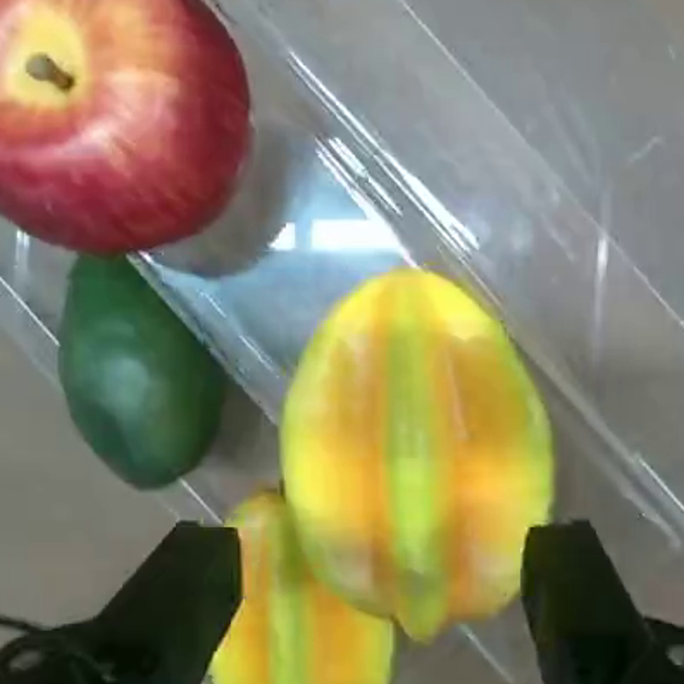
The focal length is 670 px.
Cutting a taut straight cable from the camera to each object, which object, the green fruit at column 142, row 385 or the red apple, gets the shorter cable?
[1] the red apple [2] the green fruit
[1]

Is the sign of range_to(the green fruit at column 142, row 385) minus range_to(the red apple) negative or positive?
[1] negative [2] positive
[2]

